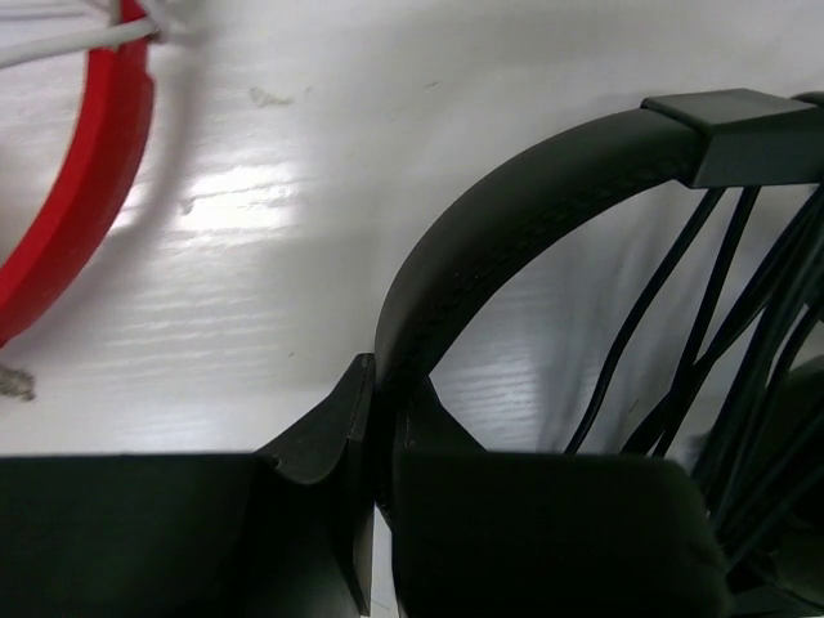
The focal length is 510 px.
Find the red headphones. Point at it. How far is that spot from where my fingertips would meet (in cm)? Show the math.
Where the fingertips would meet: pixel (391, 370), depth ~ 14.9 cm
Red headphones: pixel (75, 218), depth ~ 10.2 cm
Forward = object depth - fingertip depth = 10.2 - 14.9 = -4.7 cm
Right of the fingertips ~ -6.3 cm
Down from the fingertips ~ -3.6 cm
Total distance = sqrt(forward**2 + right**2 + down**2) = sqrt((-4.7)**2 + (-6.3)**2 + (-3.6)**2) = 8.6 cm
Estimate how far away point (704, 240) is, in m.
0.160
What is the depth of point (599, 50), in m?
0.139
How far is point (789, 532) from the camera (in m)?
0.151
